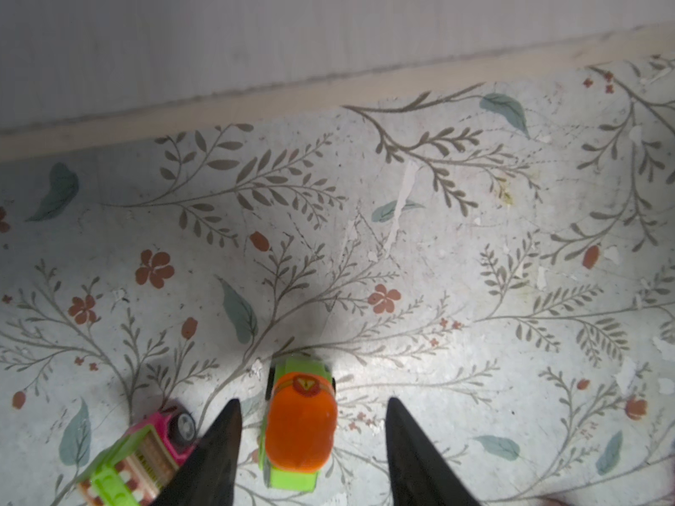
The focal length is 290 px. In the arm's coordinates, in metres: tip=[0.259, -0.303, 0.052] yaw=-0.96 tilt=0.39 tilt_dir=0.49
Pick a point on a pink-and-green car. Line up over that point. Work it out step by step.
Pink-and-green car: at (130, 471)
Where the gripper would land: (309, 405)
Offset right in the picture ≈ -0.064 m
Offset up in the picture ≈ -0.022 m
Picture right, in the arm's axes = (cos(yaw), sin(yaw)) = (cos(-0.96), sin(-0.96)) = (0.574, -0.819)
Picture up, in the arm's axes = (-sin(yaw), cos(yaw)) = (0.819, 0.574)
Move = offset right * picture right + offset up * picture up = -0.064 * (0.574, -0.819) + (-0.022) * (0.819, 0.574) = (-0.055, 0.040) m
Target = tip + move = (0.259, -0.303) + (-0.055, 0.040) = (0.204, -0.263) m
Distance to move = sqrt((-0.055)^2 + 0.040^2) = 0.068 m
Lined up before the move (within 0.02 m)? 0.068 >= 0.02, so no
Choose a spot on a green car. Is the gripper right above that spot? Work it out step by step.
Green car: at (296, 441)
Where the gripper would land: (309, 405)
Offset right in the picture ≈ -0.005 m
Offset up in the picture ≈ -0.011 m
Picture right, in the arm's axes = (cos(yaw), sin(yaw)) = (cos(-0.96), sin(-0.96)) = (0.574, -0.819)
Picture up, in the arm's axes = (-sin(yaw), cos(yaw)) = (0.819, 0.574)
Move = offset right * picture right + offset up * picture up = -0.005 * (0.574, -0.819) + (-0.011) * (0.819, 0.574) = (-0.012, -0.002) m
Target = tip + move = (0.259, -0.303) + (-0.012, -0.002) = (0.247, -0.305) m
Distance to move = sqrt((-0.012)^2 + (-0.002)^2) = 0.012 m
Lined up (within 0.02 m)? 0.012 < 0.02, so yes
